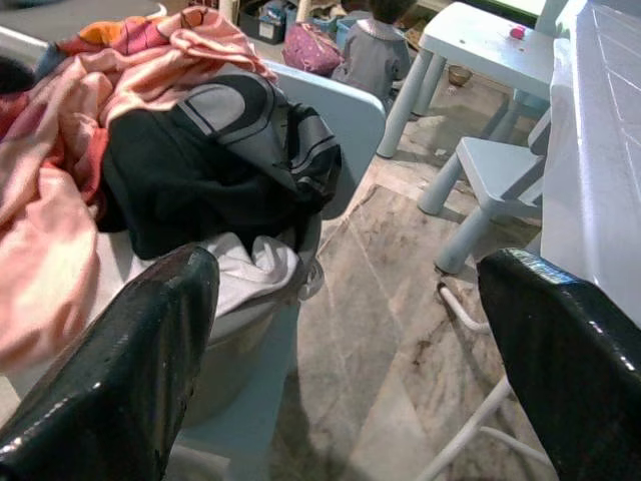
### What's the depth to pixel (354, 217)?
[1] 2.558 m [2] 1.289 m
[2]

### Camera-to-pixel (555, 287) range?
[1] 0.075 m [2] 0.040 m [3] 0.011 m [4] 0.021 m
[1]

### Work out how far pixel (215, 245) is from pixel (354, 217).
[1] 1.010 m [2] 2.085 m
[1]

### distance camera pixel (328, 101)
[1] 0.261 m [2] 0.474 m
[2]

